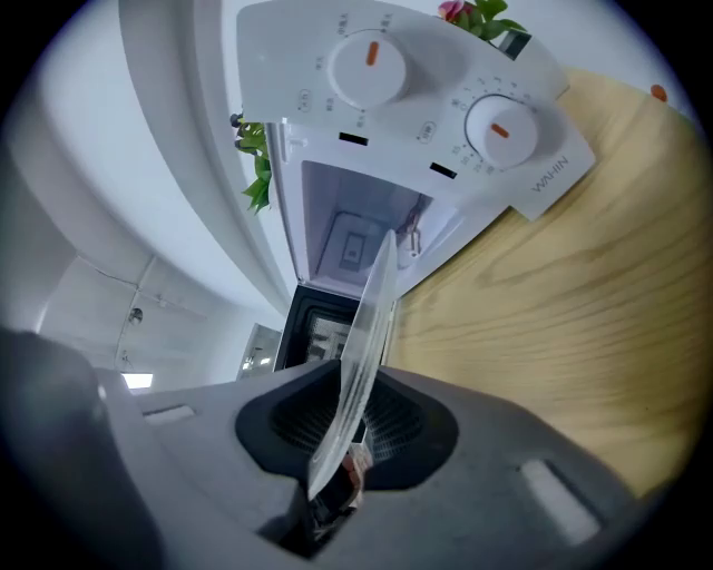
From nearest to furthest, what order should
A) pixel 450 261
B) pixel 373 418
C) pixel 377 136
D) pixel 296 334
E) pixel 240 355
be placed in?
pixel 373 418
pixel 377 136
pixel 450 261
pixel 296 334
pixel 240 355

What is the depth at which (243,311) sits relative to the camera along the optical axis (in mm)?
2685

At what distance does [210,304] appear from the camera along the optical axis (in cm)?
249.7

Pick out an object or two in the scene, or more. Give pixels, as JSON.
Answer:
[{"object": "plate", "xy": [373, 312]}]

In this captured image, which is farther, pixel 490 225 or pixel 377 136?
pixel 490 225

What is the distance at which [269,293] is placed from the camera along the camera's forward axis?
1433mm

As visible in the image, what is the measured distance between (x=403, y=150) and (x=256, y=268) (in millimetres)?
1206

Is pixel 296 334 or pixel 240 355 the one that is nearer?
pixel 296 334

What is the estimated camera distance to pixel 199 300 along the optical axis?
220.2 cm

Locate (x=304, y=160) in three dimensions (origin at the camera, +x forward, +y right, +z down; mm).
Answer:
(139, -49, -119)

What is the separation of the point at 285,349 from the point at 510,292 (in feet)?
1.32

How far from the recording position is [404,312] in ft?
1.24

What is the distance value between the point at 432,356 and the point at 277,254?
949 millimetres

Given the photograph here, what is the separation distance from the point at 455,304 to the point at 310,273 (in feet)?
0.92

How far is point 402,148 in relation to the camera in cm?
11.4

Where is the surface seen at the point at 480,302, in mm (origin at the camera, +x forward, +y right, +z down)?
(175, 150, 23)

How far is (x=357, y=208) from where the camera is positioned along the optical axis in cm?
49.2

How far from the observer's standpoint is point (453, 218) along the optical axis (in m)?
0.18
